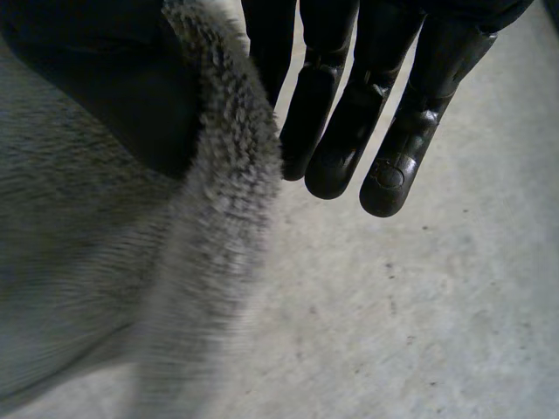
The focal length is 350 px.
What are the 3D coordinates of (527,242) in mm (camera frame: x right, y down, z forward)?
(623, 88, 846)

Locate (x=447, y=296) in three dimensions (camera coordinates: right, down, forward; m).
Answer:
(0.364, 0.191, 0.728)

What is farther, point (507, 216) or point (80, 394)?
point (507, 216)

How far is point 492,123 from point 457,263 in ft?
1.28

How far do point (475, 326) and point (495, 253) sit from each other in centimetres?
18.1

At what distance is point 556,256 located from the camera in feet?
2.88

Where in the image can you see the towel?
(106, 262)

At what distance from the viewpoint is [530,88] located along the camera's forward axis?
0.95 meters

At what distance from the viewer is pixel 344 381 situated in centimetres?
61.1

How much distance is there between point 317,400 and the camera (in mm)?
586

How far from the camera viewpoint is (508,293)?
794 millimetres

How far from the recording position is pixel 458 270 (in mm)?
752

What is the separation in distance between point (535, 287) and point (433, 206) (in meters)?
0.35

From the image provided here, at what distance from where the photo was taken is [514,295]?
79.9cm

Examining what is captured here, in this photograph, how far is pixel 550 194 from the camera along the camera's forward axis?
2.987 feet

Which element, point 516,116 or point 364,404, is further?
point 516,116

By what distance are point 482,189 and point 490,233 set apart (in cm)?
10.6

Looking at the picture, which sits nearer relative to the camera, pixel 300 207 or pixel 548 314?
pixel 300 207
